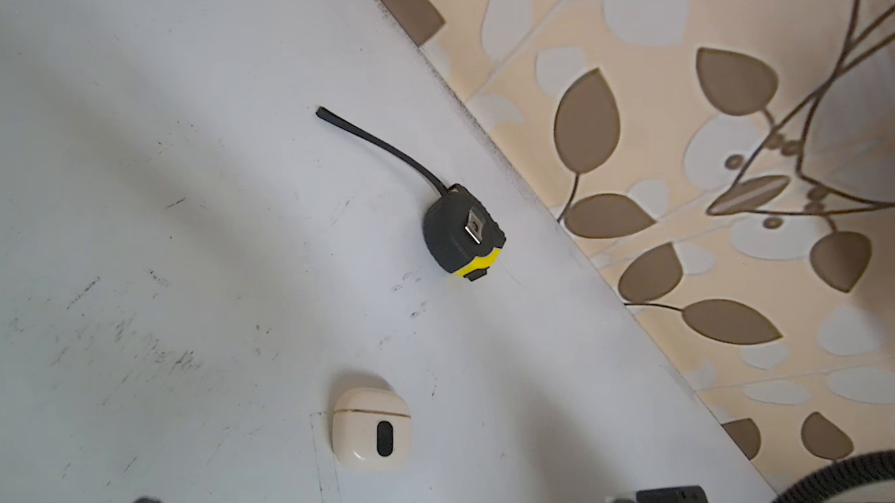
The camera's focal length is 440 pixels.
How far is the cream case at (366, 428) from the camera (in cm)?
27.6
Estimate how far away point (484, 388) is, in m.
0.37
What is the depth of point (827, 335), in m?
0.55
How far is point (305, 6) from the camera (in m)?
0.40
